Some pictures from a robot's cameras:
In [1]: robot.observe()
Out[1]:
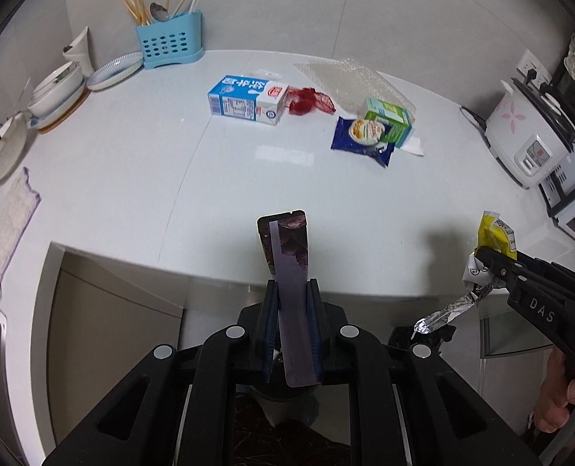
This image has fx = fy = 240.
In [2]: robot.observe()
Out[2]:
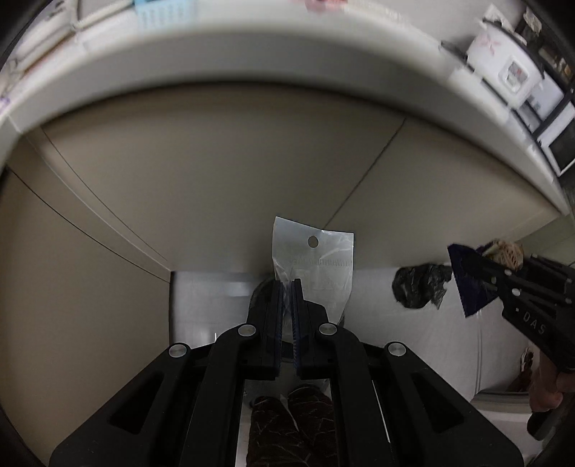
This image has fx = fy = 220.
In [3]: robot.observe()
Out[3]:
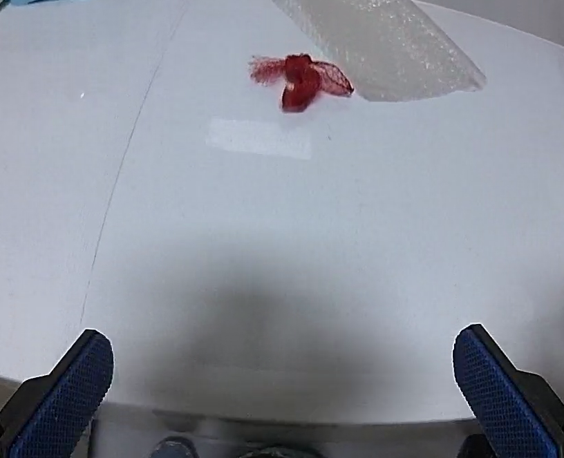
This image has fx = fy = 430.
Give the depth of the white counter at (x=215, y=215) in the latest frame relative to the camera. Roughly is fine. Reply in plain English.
Maybe 31 cm.
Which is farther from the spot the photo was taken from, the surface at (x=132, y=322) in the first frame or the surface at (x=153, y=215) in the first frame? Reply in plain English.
The surface at (x=132, y=322) in the first frame is further.
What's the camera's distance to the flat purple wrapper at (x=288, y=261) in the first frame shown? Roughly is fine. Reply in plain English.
Roughly 12 cm from the viewpoint.
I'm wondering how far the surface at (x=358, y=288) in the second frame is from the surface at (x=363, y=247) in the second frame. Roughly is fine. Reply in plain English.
Just about 41 cm.
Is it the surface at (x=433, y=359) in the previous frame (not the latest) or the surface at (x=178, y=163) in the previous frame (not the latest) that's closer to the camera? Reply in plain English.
Should be the surface at (x=178, y=163) in the previous frame (not the latest).
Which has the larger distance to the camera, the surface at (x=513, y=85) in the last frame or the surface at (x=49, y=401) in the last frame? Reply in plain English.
the surface at (x=513, y=85) in the last frame
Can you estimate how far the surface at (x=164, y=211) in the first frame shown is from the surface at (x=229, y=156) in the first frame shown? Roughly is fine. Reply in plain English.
Roughly 11 cm.
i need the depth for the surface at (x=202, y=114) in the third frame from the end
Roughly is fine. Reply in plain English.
The camera is 32 cm from the surface at (x=202, y=114) in the third frame from the end.
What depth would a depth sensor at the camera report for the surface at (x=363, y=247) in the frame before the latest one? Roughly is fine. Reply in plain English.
I'd estimate 55 cm.
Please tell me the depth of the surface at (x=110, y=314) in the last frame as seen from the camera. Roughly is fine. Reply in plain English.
I'd say 27 cm.
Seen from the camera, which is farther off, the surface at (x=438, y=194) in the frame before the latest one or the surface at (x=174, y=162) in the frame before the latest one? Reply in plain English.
The surface at (x=438, y=194) in the frame before the latest one.
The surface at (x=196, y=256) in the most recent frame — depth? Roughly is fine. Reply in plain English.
About 30 cm from the camera.
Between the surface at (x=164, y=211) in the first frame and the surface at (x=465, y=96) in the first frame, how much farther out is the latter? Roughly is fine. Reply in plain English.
Depth difference is 20 cm.
